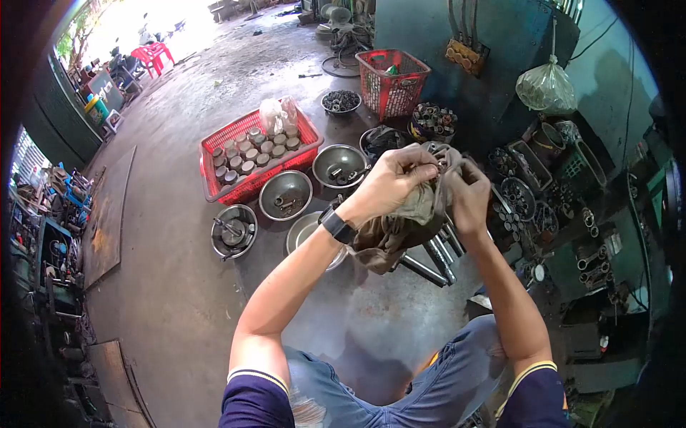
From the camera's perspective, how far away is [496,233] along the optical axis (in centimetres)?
67.5

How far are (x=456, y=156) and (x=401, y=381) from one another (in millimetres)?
647

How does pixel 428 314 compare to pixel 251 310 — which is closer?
pixel 251 310

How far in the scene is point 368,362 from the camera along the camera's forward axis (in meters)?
0.553

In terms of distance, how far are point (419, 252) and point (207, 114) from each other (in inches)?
54.75

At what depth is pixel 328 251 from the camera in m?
0.277

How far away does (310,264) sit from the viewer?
0.268 metres

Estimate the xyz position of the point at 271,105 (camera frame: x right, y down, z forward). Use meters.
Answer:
(-0.293, -0.439, 0.755)

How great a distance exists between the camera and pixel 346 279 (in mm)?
676

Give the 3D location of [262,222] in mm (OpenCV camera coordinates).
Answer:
(-295, 24, 745)

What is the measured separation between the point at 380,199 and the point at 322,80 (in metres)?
1.203

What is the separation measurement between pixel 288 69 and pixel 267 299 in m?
1.489

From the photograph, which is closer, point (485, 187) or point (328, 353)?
point (485, 187)

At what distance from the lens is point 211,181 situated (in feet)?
2.410

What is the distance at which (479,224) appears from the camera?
0.249 meters

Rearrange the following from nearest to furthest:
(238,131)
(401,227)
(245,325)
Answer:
(245,325) < (401,227) < (238,131)

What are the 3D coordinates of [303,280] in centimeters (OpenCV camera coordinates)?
(-5.3, 8.4, 27.1)

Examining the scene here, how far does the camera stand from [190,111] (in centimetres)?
109.5

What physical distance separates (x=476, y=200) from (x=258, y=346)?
0.343 meters

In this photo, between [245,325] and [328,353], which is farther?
[328,353]

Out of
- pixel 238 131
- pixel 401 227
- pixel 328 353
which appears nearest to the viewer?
pixel 401 227

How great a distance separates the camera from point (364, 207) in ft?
0.851

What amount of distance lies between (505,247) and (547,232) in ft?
0.682
